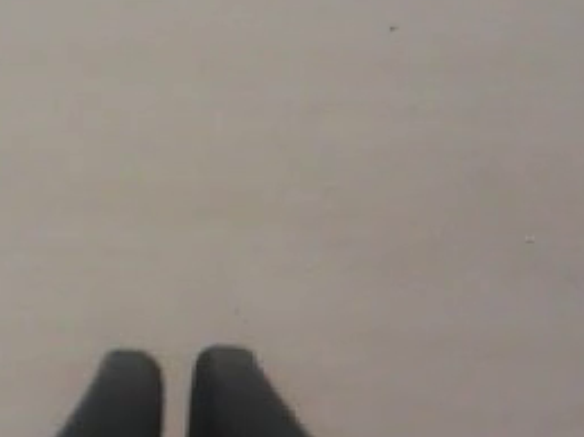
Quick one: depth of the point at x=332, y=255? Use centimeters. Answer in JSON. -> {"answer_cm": 38.8}
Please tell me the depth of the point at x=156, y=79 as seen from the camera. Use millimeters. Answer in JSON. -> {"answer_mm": 485}
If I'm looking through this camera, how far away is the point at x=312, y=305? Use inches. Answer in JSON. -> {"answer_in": 14.5}
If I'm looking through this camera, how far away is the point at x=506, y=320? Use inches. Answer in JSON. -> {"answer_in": 14.2}
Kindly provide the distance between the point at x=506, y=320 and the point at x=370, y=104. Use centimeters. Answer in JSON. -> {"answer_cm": 13.2}
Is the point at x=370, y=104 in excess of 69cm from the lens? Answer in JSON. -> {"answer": false}
